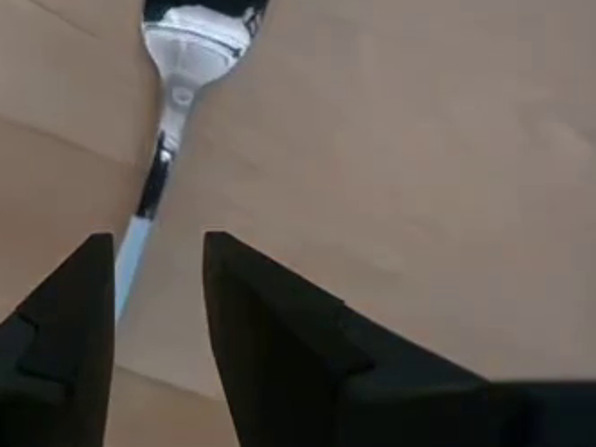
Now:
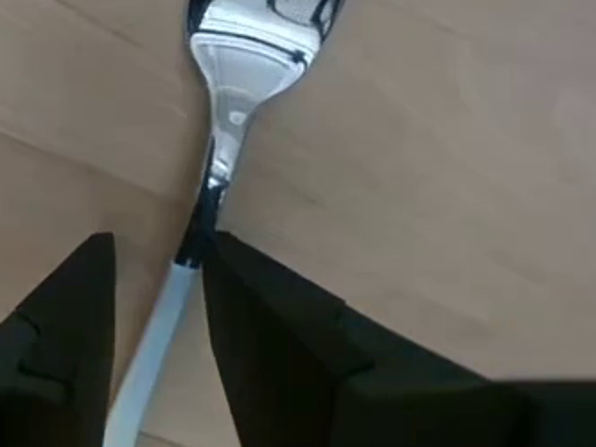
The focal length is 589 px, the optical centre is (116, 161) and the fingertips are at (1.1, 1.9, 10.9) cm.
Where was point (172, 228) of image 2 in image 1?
[131, 189]
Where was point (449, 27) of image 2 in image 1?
[355, 22]
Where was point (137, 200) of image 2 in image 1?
[101, 165]
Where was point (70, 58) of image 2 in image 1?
[45, 49]
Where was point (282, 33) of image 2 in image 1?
[219, 29]
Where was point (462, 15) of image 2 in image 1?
[366, 12]
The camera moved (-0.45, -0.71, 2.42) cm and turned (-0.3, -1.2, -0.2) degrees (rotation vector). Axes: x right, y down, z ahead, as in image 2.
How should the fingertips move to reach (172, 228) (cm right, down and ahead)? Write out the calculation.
Same point in image 1: (131, 189)
Lens distortion: small
Corrected for the turn = (131, 189) rotated by (0.3, 1.2, 0.2) degrees = (143, 186)
Parallax in y = 186 − 228 = -42 px
Pixels from centre = 186 − 161 = 25 px
Depth = (focal length × move down − pixels from centre × move ahead) / parallax = (589 × (-0.71) − 25 × 2.42) / (-42) = (-418.19 − 60.5) / (-42) = -478.69 / (-42) = 11.4 cm
Right of the camera = (x − centre x) × depth / focal length = (172 − 116) × 11.4 / 589 = 1.1 cm
Down from the camera = (y − centre y) × depth / focal length = (228 − 161) × 11.4 / 589 = 1.3 cm
From the fingertips = (right, down, depth) − fingertips = (1.1, 1.3, 11.4) − (1.1, 1.9, 10.9) = (0.0, -0.6, 0.5) cm
Between the fingers? maybe
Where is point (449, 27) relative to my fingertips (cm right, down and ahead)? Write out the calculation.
Same point in image 1: (355, 22)
Lens distortion: small
Corrected for the turn = (355, 22) rotated by (0.3, 1.2, 0.2) degrees = (370, 18)
Parallax in x = 370 − 449 = -79 px
Pixels from centre = 370 − 116 = 254 px
Depth = (focal length × move right − pixels from centre × move ahead) / parallax = (589 × (-0.45) − 254 × 2.42) / (-79) = (-265.05 − 614.68) / (-79) = -879.73 / (-79) = 11.1 cm
Right of the camera = (x − centre x) × depth / focal length = (449 − 116) × 11.1 / 589 = 6.3 cm
Down from the camera = (y − centre y) × depth / focal length = (27 − 161) × 11.1 / 589 = -2.5 cm
From the fingertips = (right, down, depth) − fingertips = (6.3, -2.5, 11.1) − (1.1, 1.9, 10.9) = (5.2, -4.4, 0.2) cm
Between the fingers? no
